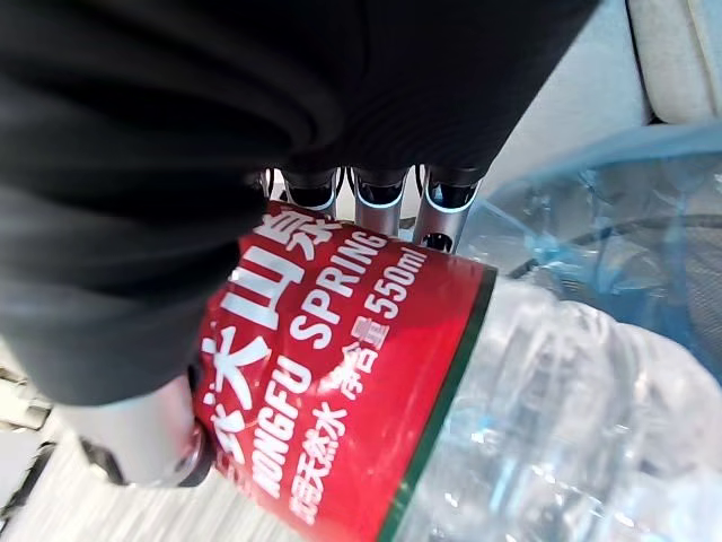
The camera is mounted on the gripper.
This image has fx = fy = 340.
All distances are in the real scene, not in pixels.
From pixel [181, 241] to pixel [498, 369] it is 6.7 centimetres.
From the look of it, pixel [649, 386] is 7.2 centimetres from the camera.
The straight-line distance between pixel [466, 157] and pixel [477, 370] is 5.1 centimetres.
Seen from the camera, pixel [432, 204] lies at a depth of 12.4 centimetres.
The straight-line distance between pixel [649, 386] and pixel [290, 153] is 8.9 centimetres.
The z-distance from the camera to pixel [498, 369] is 7.5 centimetres.
